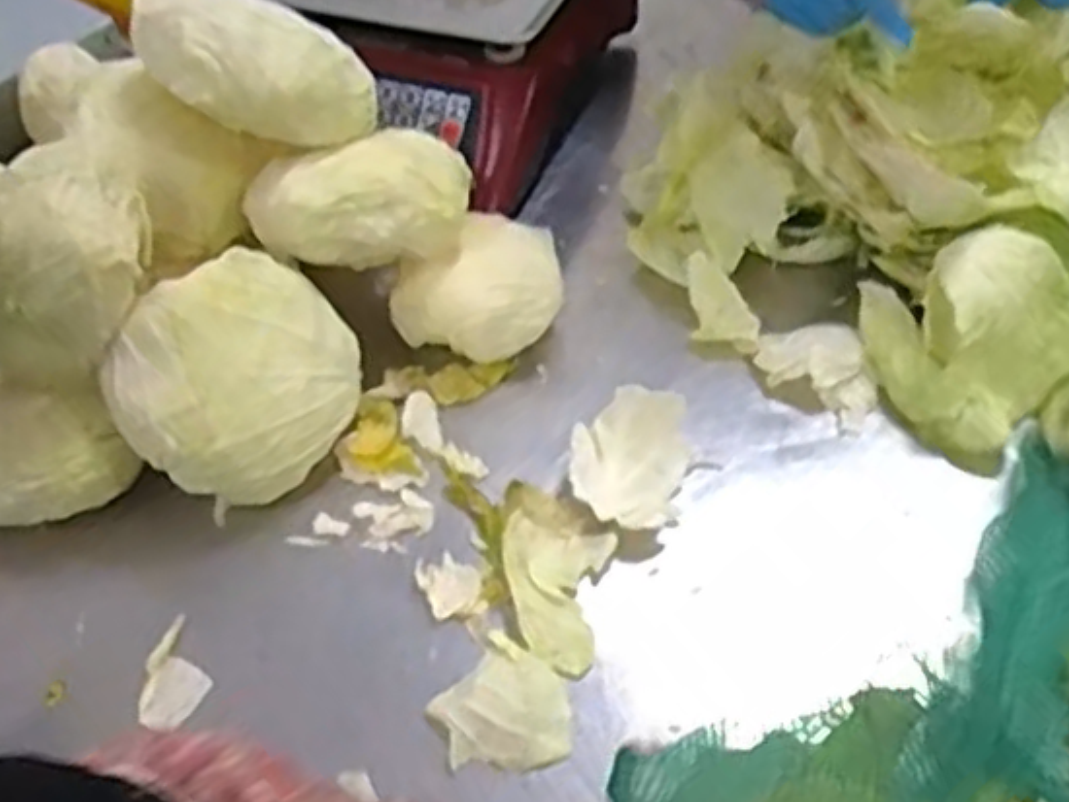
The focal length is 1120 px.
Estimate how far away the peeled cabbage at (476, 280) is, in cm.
82.9
